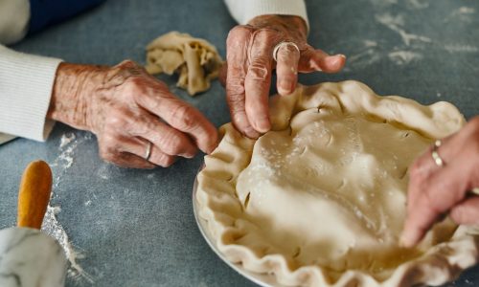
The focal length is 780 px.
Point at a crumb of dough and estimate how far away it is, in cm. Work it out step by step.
Position in the image: (184, 60)
Edge pixels: (147, 46), (218, 74)
Span in the image = √((218 - 147)² + (74 - 46)²) = 76 px
Actual span ≈ 8.5 cm
Distance = focal length × actual span / span in the image = 780 × 8.5 / 76 = 87.2 cm
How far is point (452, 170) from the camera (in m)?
0.55
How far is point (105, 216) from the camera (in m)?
0.72
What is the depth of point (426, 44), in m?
0.90
